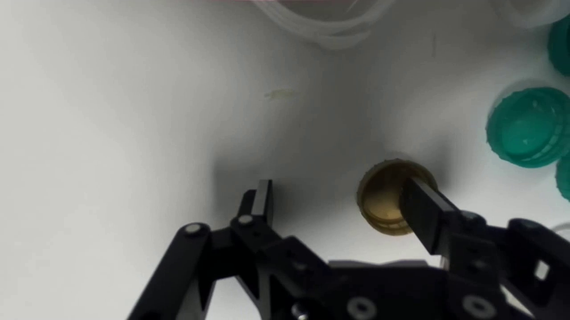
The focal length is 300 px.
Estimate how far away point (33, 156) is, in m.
0.152
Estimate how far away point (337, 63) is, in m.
0.150
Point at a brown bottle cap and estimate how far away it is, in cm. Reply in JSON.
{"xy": [378, 202], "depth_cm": 16.4}
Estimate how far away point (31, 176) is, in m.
0.154
